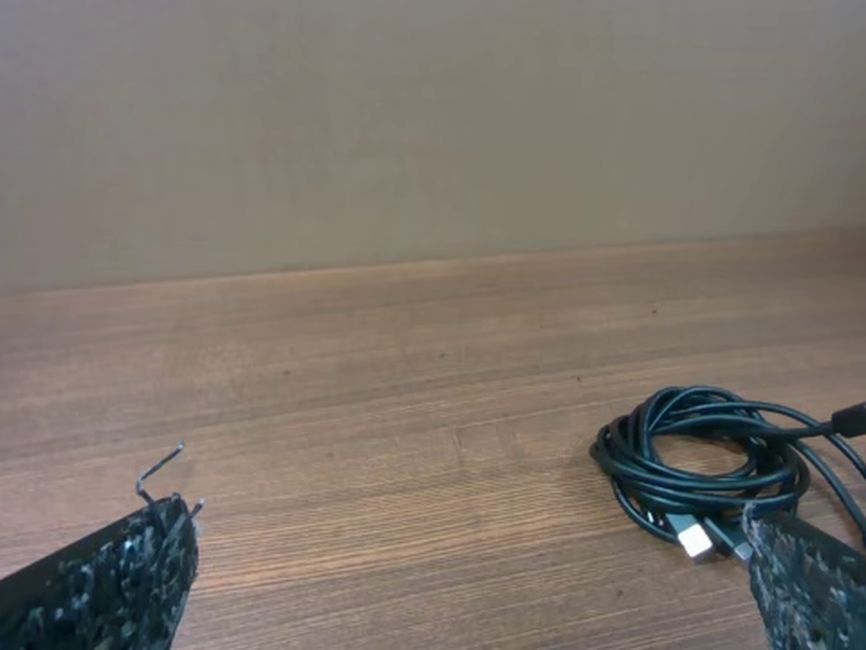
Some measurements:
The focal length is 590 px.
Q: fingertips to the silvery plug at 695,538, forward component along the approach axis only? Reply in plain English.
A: Moving straight along its axis, the tool tip reaches the level of the silvery plug at 695,538 after 5.9 inches.
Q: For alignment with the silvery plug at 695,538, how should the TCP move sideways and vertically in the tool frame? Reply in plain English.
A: You point straight at the silvery plug at 695,538 after moving 4.3 inches to the right and 6.2 inches down.
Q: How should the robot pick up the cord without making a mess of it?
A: Grip the whole bundle gently, keeping the loops together.
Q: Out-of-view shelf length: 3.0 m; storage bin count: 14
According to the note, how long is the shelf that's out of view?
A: The out-of-view shelf is 3.0 m long.
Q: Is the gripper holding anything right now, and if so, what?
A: No, the gripper's jaws are open and there is nothing between them but the bare surface behind.
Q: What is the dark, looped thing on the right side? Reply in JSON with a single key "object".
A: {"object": "coiled cable"}
